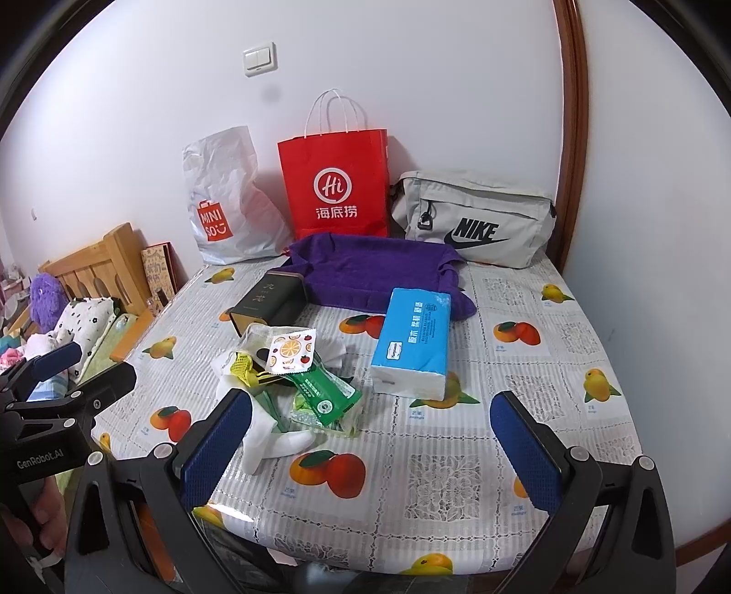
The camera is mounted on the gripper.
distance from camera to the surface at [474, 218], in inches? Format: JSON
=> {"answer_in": 20.9}
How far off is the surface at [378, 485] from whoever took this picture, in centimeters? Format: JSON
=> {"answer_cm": 25.3}
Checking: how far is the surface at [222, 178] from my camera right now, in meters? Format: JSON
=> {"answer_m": 0.493}
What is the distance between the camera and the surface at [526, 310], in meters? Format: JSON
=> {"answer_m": 0.455}
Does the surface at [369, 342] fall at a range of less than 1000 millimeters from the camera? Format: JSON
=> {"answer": true}
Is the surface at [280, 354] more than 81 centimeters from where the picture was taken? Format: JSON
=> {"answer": false}
